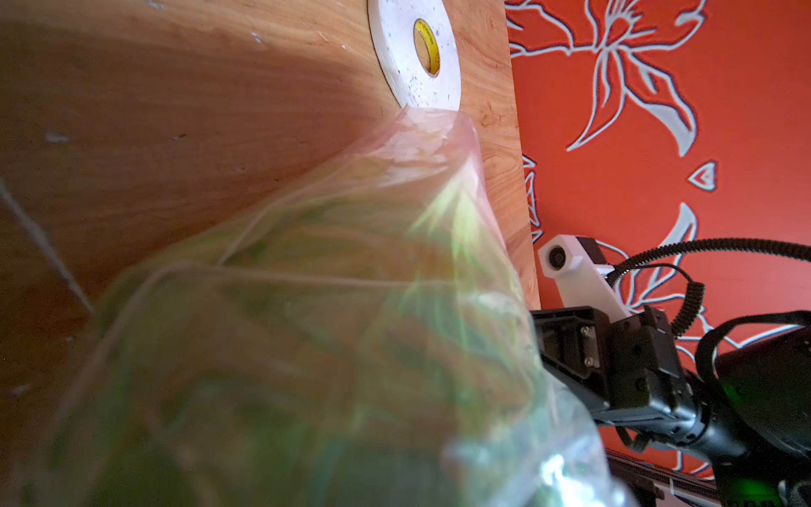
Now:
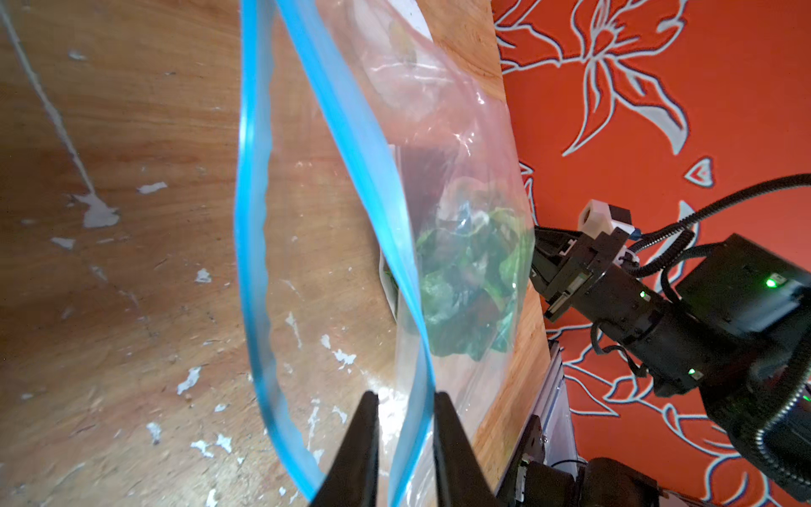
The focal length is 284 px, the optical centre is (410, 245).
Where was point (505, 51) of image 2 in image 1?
[513, 33]
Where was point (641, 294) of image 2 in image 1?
moved
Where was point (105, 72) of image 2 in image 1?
[98, 153]
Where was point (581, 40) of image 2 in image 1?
[595, 27]
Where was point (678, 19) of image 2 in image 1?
[698, 13]
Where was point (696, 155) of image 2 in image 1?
[702, 158]
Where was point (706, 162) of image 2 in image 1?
[711, 166]
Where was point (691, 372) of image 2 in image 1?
moved
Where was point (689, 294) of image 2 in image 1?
moved
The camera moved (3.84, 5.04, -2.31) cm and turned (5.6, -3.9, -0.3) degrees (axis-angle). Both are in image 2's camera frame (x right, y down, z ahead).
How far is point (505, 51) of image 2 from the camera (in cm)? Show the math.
Same point in image 1: (513, 33)
Lens distortion: small, but non-square pixels can throw off triangulation
Estimated depth ≈ 59.1 cm
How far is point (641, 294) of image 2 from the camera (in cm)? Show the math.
Same point in image 1: it moved, so can't triangulate
Estimated depth ≈ 26.1 cm
